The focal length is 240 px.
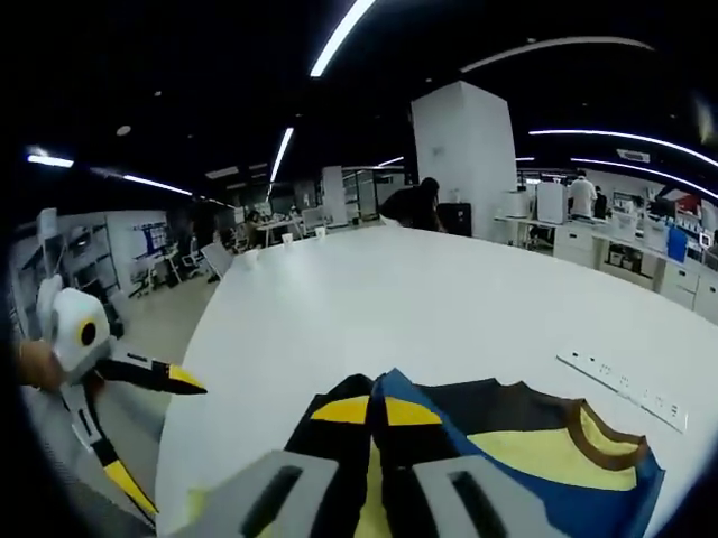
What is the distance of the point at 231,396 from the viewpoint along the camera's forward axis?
275 millimetres

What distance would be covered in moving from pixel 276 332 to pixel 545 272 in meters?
0.764

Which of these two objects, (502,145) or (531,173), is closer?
(502,145)

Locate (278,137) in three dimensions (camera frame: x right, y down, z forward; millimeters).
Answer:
(-1779, -2909, 3634)

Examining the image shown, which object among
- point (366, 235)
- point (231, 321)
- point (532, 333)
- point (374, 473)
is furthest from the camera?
point (366, 235)

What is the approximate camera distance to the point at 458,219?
7.890 ft

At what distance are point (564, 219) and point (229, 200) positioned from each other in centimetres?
685.5

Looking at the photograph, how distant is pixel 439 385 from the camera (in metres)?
0.279

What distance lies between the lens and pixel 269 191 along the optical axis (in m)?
5.492

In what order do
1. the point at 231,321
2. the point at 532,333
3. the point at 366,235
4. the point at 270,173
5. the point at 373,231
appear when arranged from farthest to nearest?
the point at 270,173
the point at 373,231
the point at 366,235
the point at 231,321
the point at 532,333

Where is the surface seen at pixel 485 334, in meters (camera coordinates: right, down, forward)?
(0.195, 0.080, 0.367)

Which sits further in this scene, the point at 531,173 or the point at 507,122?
the point at 531,173

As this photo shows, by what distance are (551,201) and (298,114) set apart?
12.247 feet

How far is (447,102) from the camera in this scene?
2101 mm

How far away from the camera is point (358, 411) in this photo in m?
0.090

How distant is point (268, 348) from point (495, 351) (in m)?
0.385

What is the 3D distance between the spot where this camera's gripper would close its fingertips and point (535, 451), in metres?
0.188

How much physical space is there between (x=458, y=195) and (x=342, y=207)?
4.039 m

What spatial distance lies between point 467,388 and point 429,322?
0.610 feet

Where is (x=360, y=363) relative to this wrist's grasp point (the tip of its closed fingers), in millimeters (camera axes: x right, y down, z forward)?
(-27, 57, 211)

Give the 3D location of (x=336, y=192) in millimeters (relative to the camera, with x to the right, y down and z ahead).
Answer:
(-912, -2494, 5761)

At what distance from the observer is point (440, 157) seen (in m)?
2.537

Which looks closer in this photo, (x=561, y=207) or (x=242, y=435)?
(x=242, y=435)

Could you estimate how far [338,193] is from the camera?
579.2 centimetres

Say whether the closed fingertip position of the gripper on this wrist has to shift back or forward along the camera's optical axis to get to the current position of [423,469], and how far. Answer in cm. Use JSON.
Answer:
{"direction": "back", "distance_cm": 7.5}

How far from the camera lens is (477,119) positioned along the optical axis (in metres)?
2.026

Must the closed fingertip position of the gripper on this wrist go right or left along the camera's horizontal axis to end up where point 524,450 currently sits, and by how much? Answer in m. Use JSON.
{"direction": "right", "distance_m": 0.142}
